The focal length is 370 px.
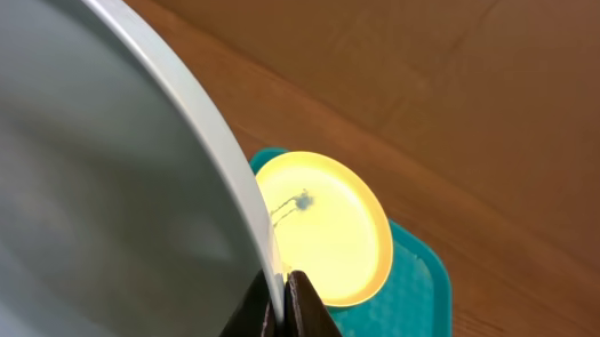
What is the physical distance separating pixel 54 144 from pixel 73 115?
16 millimetres

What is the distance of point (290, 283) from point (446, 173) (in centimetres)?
65.1

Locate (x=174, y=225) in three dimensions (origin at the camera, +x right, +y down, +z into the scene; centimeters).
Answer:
(-3.7, 1.7, 10.9)

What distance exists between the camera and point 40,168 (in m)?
0.120

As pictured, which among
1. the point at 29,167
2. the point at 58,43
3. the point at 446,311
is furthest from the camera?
the point at 446,311

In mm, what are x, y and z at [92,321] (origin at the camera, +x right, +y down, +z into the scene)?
(-81, 59, 141)

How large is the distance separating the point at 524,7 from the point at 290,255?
433 mm

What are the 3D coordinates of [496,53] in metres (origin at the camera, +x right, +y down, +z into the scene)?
(0.276, -0.163, 0.528)

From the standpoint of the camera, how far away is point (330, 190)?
0.478 m

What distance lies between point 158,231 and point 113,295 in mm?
42

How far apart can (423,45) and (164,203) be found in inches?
20.45

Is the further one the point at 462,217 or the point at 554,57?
the point at 462,217

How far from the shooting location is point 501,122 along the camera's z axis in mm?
595

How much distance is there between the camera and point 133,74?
88 mm

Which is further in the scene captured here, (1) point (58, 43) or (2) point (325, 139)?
(2) point (325, 139)

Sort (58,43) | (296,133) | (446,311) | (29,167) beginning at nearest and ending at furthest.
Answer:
1. (58,43)
2. (29,167)
3. (446,311)
4. (296,133)

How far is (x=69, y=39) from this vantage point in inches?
3.57

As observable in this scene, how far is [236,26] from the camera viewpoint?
0.573m

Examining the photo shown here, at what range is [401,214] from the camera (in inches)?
21.83

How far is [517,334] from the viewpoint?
0.525m

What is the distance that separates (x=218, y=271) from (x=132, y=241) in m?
0.035

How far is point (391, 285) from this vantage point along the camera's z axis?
1.497 ft

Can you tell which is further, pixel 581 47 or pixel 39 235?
pixel 581 47
